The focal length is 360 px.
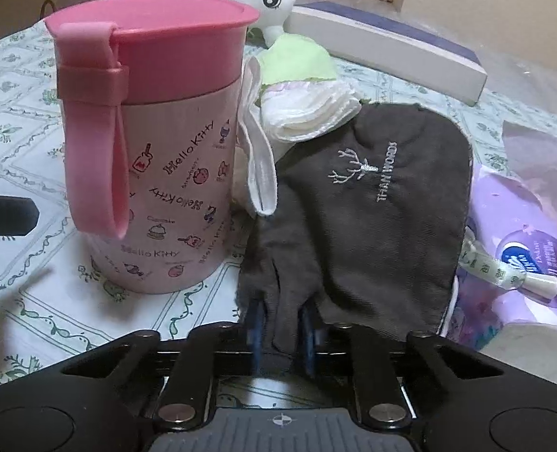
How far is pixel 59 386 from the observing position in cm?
6.2

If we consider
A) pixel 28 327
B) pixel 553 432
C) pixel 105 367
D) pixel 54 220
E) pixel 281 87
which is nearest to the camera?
pixel 553 432

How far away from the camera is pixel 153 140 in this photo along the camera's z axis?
124 mm

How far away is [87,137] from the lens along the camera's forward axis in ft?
0.352

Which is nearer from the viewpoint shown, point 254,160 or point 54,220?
point 254,160

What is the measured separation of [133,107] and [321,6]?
0.622 meters

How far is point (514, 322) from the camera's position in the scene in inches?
4.51

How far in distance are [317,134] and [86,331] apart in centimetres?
15.9

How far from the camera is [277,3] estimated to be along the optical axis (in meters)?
0.472

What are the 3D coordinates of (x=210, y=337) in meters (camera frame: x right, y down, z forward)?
(-0.019, 0.031, 0.095)

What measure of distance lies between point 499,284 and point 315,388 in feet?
0.300

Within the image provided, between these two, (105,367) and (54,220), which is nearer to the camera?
(105,367)

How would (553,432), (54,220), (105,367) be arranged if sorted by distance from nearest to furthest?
(553,432) < (105,367) < (54,220)

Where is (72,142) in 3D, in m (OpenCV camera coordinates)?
(-0.072, -0.029, 0.109)

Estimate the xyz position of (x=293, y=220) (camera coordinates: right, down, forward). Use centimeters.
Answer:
(0.8, -0.3, 18.8)

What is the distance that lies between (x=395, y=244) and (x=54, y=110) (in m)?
0.341

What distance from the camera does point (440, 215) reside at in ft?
0.517

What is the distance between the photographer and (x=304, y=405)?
0.143 m

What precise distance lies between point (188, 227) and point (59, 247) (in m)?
0.097

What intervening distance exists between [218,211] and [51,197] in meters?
0.137

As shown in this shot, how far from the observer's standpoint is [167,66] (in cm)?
10.7

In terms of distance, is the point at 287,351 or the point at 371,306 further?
the point at 371,306

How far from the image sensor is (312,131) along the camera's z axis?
7.42 inches
